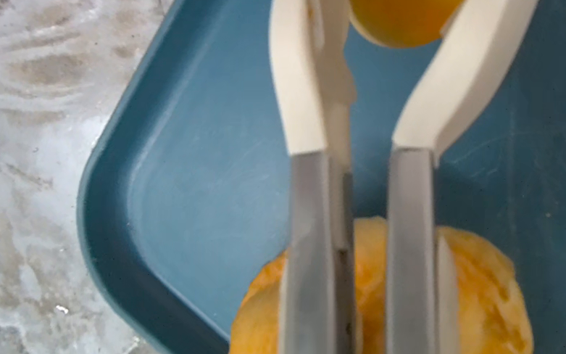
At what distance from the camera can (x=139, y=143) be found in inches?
6.59

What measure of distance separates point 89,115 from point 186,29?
0.162ft

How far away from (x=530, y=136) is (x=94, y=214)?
0.446 ft

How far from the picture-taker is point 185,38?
15.1 cm

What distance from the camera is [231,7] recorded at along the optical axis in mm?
148

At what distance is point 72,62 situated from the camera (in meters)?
0.17

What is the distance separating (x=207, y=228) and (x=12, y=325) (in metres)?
0.09

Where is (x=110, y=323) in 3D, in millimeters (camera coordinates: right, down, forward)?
(-58, 46, 193)

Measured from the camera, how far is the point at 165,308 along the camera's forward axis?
17.6cm

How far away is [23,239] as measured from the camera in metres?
0.20

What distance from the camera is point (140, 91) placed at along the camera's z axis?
0.511ft

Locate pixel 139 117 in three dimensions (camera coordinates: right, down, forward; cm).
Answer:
(-4.3, -1.8, 16.2)

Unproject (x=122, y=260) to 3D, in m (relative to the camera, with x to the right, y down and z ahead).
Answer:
(-0.050, 0.024, 0.176)

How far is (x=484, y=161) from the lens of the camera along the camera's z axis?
13.0cm

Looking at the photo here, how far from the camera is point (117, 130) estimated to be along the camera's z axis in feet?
0.53
